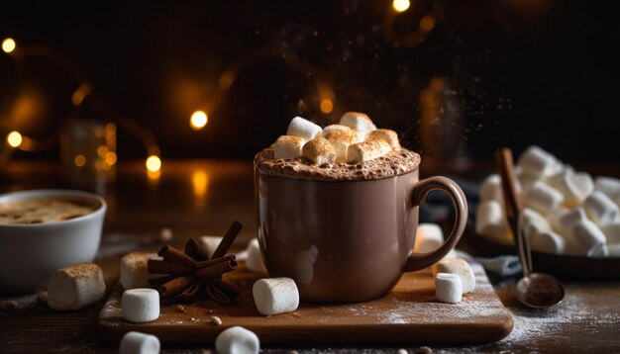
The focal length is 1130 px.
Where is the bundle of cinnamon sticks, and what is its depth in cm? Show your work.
Pixel: (196, 271)
Edges: (150, 282), (236, 260)
Size in pixels = sqrt((236 - 150)**2 + (282 - 260)**2) = 89 px
Actual size ~ 5.3 cm
Depth = focal length * actual size / size in pixels = 1130 * 5.3 / 89 = 67.3 cm
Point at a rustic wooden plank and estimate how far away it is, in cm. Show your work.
Pixel: (336, 318)
Edges: (98, 324), (508, 315)
Size in pixels = sqrt((508 - 98)**2 + (324 - 315)**2) = 410 px
Actual size ~ 22.7 cm
Depth = focal length * actual size / size in pixels = 1130 * 22.7 / 410 = 62.6 cm
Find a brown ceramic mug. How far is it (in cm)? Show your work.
Pixel: (348, 232)
Edges: (258, 236), (465, 224)
Size in pixels = sqrt((465 - 258)**2 + (236 - 224)**2) = 207 px
Actual size ~ 11.7 cm
Depth = focal length * actual size / size in pixels = 1130 * 11.7 / 207 = 63.9 cm
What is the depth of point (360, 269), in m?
0.643
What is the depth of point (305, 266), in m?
0.643
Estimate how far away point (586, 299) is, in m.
0.693
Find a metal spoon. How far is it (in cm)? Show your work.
Pixel: (531, 280)
Edges: (499, 149), (543, 306)
Size in pixels = sqrt((543 - 499)**2 + (306 - 149)**2) = 163 px
Actual size ~ 10.1 cm
Depth = focal length * actual size / size in pixels = 1130 * 10.1 / 163 = 70.0 cm
